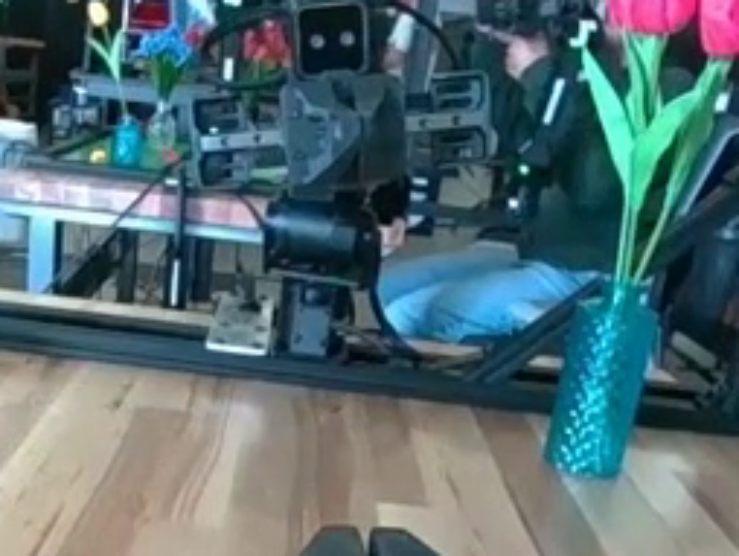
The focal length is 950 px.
Suppose you list the objects from nearest to farthest relative to the camera. Is the teal vase at (618, 321) listed earlier than the blue vase at (126, 138)?
=> yes
Under the rule 'ignore the blue vase at (126, 138) unless it is the nearer of it and the teal vase at (618, 321) to the lens', is the blue vase at (126, 138) ignored?
=> yes
Reading the photo as a north-up map, which of the teal vase at (618, 321) or the blue vase at (126, 138) would you reach first when walking in from its southern edge?
=> the teal vase
After trading the spots of the teal vase at (618, 321) and the blue vase at (126, 138), which way would the teal vase at (618, 321) have moved in the picture, right or left?
=> left
